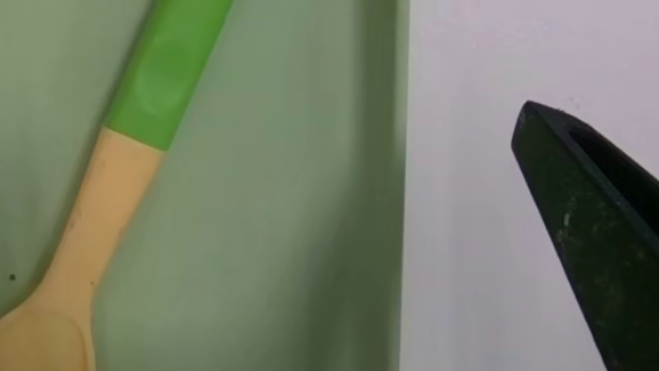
How far is the surface at (97, 88) located from the surface at (623, 19) in inches?
Answer: 4.7 in
What's the depth to the surface at (344, 328) in inches?
Answer: 7.2 in
what is distance of the surface at (13, 297) to the camera
(Unit: inches)
Answer: 6.3 in
From this vantage point, how far off is the surface at (623, 19) in inches?
Answer: 7.1 in
Can you measure the surface at (13, 297) to the surface at (251, 131) in inches?
Answer: 2.6 in
Quick check: how far is the surface at (203, 292) from the surface at (344, 328) in inches?
Answer: 1.4 in
I'd like to know which is nearer the camera: the surface at (97, 88) or the surface at (476, 332).
Answer: the surface at (97, 88)
